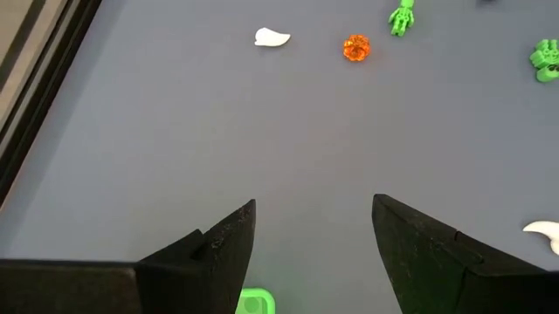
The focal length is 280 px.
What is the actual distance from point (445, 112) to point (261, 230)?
0.185 metres

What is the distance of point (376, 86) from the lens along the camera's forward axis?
24.9 centimetres

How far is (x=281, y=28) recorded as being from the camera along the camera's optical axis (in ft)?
0.884

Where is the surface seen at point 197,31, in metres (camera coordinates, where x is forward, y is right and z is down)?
(0.277, -0.083, -0.127)

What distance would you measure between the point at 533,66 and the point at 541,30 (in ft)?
0.119

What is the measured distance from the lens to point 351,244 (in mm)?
225

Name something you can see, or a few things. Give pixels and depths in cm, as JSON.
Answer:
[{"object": "orange pumpkin", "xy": [355, 48], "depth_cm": 25.4}]

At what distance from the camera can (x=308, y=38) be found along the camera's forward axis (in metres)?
0.265

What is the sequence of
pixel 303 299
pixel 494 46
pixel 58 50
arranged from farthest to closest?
pixel 58 50 > pixel 494 46 > pixel 303 299

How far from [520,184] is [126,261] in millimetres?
329

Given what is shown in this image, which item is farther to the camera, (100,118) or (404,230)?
(100,118)

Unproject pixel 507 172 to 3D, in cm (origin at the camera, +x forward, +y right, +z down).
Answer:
(22.5, 18.1, 1.0)

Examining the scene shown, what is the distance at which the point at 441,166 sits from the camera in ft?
0.756

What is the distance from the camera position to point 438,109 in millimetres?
240

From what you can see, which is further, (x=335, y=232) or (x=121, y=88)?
(x=121, y=88)

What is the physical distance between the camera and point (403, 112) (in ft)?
0.795

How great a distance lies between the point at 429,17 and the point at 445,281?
270mm

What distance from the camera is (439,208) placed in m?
0.224
